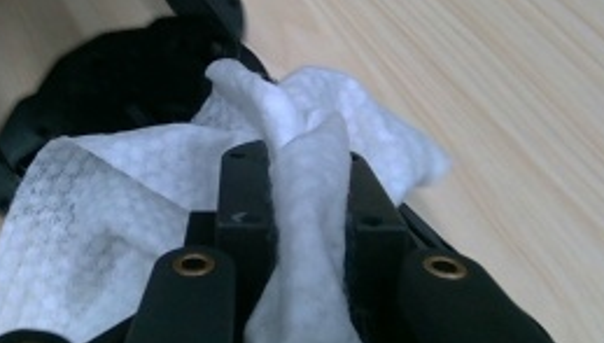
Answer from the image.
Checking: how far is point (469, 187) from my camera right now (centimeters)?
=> approximately 18 centimeters
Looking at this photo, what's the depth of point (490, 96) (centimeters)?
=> approximately 20 centimeters
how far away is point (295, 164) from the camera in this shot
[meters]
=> approximately 0.08 meters
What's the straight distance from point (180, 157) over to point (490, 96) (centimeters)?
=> approximately 15 centimeters
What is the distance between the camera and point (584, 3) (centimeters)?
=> approximately 24 centimeters
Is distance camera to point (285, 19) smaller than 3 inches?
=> no
